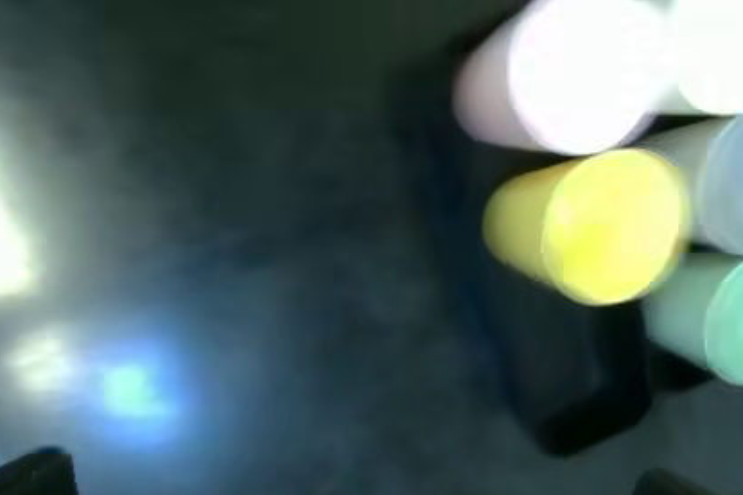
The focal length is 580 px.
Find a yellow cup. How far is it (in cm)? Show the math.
Position in the image: (587, 219)
Endpoints: (571, 163), (608, 303)
Size in the image = sqrt((608 - 571)^2 + (303 - 163)^2) = 145 px
True size ≈ 7.3 cm
Distance from the camera = focal length * true size / size in the image = 580 * 7.3 / 145 = 29.2 cm
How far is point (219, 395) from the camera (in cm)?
34.2
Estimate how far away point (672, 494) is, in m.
0.080
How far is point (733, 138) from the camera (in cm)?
29.5
